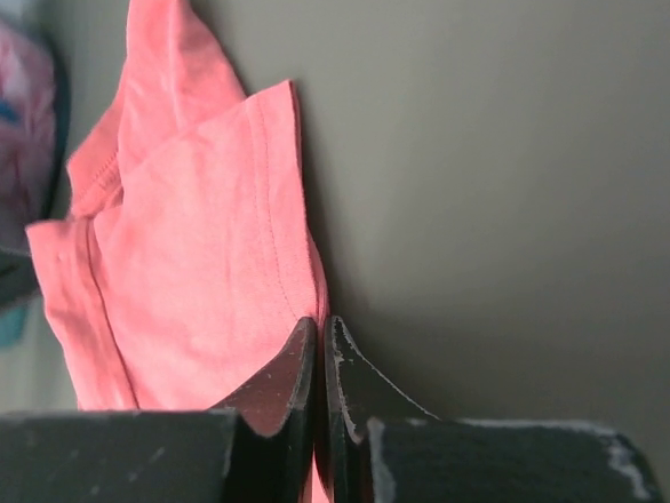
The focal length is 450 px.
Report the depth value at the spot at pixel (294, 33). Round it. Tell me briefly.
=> About 17 cm from the camera.
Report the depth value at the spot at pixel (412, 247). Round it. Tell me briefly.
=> About 13 cm from the camera.
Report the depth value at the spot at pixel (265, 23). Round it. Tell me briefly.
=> About 18 cm from the camera.
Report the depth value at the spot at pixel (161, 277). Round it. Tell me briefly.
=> About 21 cm from the camera.
